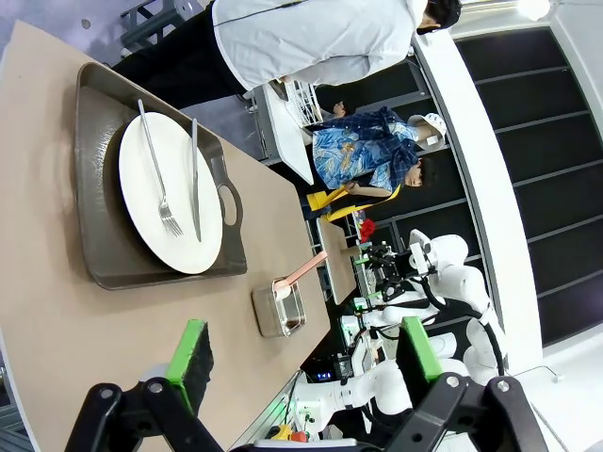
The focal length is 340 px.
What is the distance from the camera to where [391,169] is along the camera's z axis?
2.03 meters

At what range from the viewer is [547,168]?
360.8 cm

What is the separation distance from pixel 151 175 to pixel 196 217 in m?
0.12

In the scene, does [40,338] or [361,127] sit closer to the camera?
[40,338]

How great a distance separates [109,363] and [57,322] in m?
0.08

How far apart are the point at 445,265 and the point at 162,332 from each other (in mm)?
750

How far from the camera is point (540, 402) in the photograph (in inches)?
105.03

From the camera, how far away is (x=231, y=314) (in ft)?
1.97

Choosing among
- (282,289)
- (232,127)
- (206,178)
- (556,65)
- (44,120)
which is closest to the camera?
(44,120)

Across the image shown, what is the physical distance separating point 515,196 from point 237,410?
4394 millimetres

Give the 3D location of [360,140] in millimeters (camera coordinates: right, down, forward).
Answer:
(365, -553, 2022)

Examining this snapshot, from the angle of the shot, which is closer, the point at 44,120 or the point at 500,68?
the point at 44,120

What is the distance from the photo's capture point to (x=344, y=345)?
2089mm

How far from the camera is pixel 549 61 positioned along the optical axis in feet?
11.48

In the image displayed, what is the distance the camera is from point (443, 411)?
83 mm

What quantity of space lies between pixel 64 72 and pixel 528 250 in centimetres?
467.2

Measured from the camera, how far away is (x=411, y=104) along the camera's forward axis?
435.6cm

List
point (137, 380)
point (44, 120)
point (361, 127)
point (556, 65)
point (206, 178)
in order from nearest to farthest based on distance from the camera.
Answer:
point (44, 120)
point (137, 380)
point (206, 178)
point (361, 127)
point (556, 65)

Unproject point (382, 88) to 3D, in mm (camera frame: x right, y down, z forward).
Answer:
(1172, -2039, 4496)

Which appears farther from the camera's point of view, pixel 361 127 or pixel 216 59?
pixel 361 127

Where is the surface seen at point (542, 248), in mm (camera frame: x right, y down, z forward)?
(3118, 216, 3659)

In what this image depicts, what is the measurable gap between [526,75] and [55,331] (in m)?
5.26

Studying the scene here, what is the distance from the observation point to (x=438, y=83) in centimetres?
406.9
